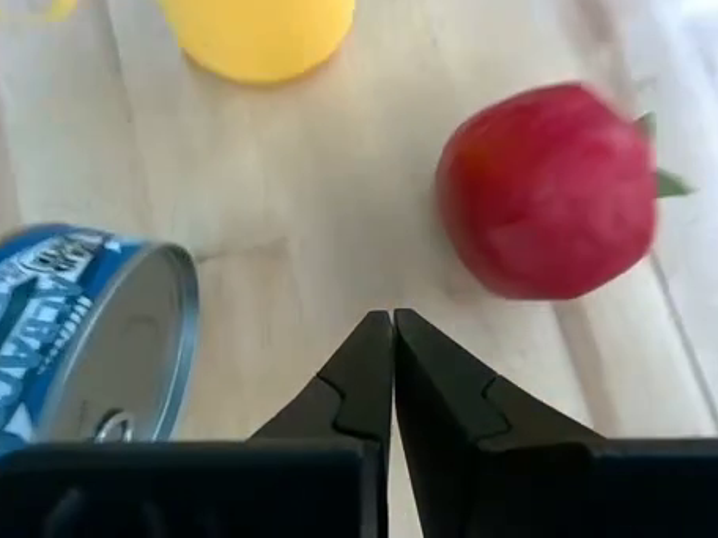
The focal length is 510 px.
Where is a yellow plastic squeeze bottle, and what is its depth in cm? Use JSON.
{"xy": [255, 21], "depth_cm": 16.0}
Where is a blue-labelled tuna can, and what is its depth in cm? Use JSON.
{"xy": [25, 379], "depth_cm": 9.6}
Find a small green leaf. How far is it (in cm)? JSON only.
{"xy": [668, 184], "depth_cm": 19.7}
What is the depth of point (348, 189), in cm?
19.3
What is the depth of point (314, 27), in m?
0.173
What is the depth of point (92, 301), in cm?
10.6
